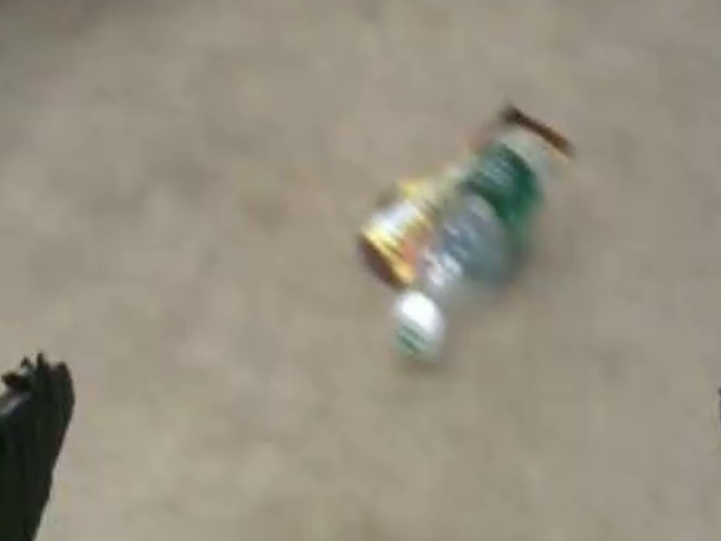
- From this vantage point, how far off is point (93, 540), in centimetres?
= 49.7
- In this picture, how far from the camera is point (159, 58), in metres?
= 0.985
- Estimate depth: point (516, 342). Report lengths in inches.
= 22.4
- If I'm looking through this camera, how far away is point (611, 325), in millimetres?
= 569
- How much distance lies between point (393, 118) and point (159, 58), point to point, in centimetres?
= 34.5
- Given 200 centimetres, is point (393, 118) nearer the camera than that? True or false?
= True
